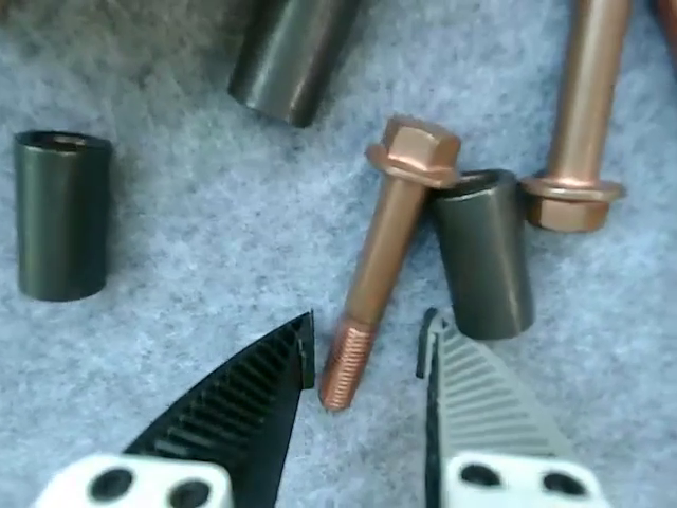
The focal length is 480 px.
<question>How much distance lies between the surface at (83, 169) and the surface at (315, 427), point to point? Give it in mm.</question>
<answer>Roughly 86 mm.</answer>
<question>what's the real distance the surface at (505, 486) to the surface at (250, 83)
Give it in mm.</question>
<answer>Approximately 78 mm.</answer>
<question>The surface at (81, 452) is how far from the surface at (625, 479)? Give it in mm.</question>
<answer>My estimate is 154 mm.</answer>
<question>Estimate depth: the surface at (625, 479). Give it in mm.</question>
<answer>Estimated at 134 mm.</answer>
<question>Please tell me the depth of the surface at (250, 83) as seen from the camera. Give it in mm.</question>
<answer>I'd estimate 85 mm.</answer>
<question>Quick one: depth of the surface at (315, 427)? Give it in mm.</question>
<answer>Around 131 mm.</answer>
<question>Which is nearer to us in this shot, the surface at (77, 199) or the surface at (81, 452)?</question>
<answer>The surface at (77, 199), it seems.</answer>
<question>Depth estimate for the surface at (505, 486), please. Give it in mm.</question>
<answer>73 mm.</answer>
